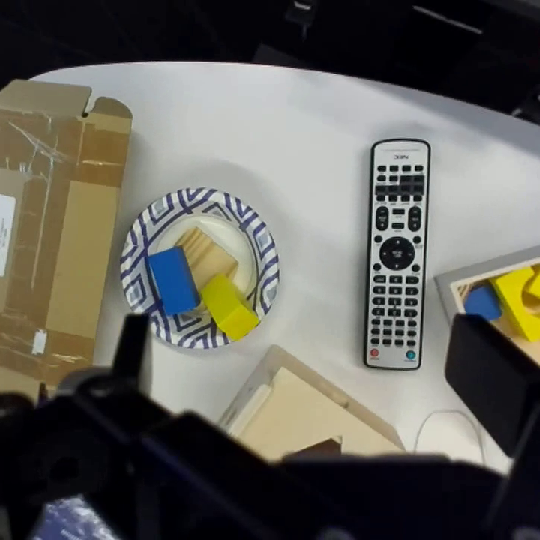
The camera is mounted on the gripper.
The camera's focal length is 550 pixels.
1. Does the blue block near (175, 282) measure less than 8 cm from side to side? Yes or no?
Yes
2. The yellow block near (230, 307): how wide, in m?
0.033 m
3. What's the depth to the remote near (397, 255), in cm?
49.0 cm
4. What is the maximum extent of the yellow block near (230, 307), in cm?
6.3 cm
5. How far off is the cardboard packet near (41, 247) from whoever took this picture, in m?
0.493 m
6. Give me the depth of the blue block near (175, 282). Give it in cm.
50.7 cm
